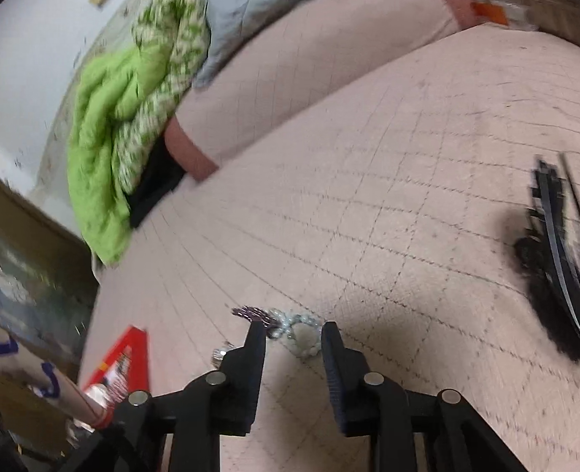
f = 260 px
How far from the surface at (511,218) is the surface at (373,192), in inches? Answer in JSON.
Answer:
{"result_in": 4.8}
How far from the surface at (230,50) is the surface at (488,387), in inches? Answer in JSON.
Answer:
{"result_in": 23.3}
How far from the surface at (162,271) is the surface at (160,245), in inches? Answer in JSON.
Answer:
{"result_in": 3.9}
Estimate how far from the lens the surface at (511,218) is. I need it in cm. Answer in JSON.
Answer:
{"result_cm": 12.6}
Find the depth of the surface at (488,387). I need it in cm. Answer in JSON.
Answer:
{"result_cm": 8.7}
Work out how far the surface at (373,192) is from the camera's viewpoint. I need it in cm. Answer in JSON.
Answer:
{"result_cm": 21.9}
